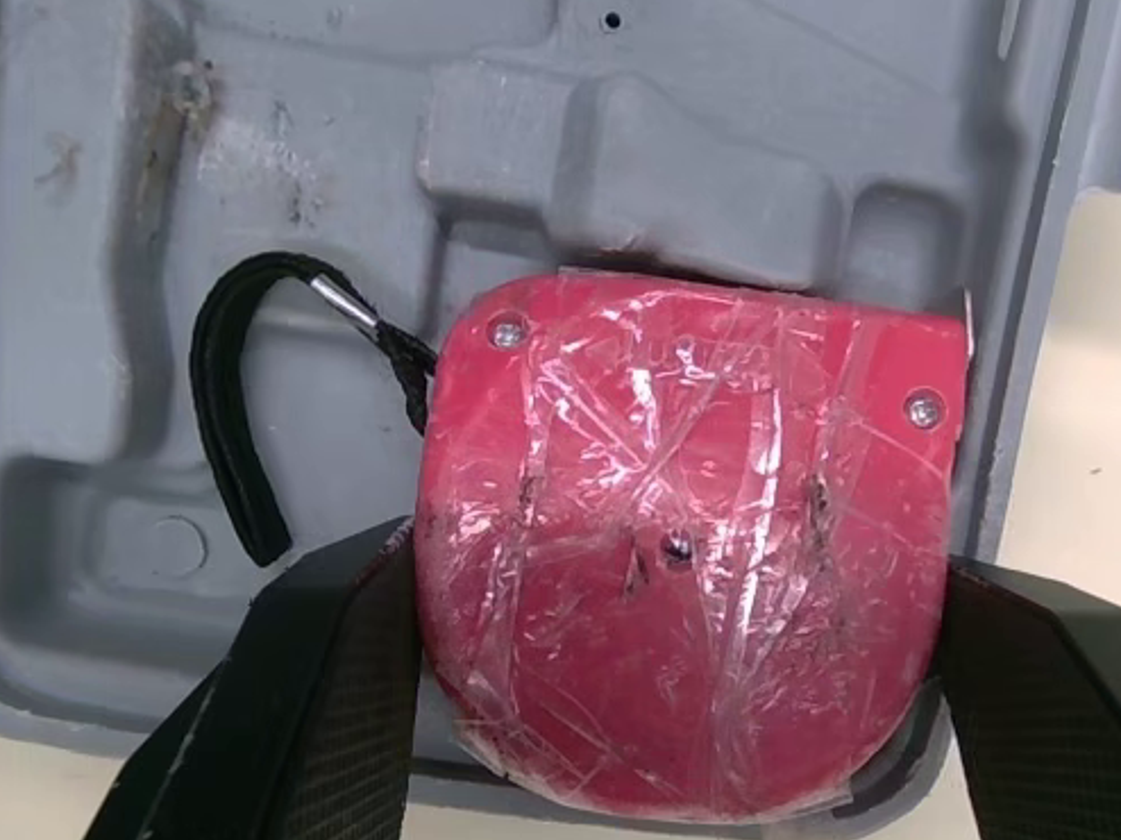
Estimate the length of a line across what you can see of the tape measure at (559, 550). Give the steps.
Actual size ~ 5.5 cm
Edge pixels: (534, 788), (590, 273)
Size in the image = sqrt((590 - 534)**2 + (788 - 273)**2) = 518 px
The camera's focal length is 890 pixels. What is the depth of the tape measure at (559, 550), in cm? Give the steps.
Distance from the camera = focal length * actual size / size in the image = 890 * 5.5 / 518 = 9.4 cm
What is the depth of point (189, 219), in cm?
10.4
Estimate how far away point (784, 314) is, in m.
0.096
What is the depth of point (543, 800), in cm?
10.1
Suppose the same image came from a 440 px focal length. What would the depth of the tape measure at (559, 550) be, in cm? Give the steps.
Distance from the camera = focal length * actual size / size in the image = 440 * 5.5 / 518 = 4.7 cm
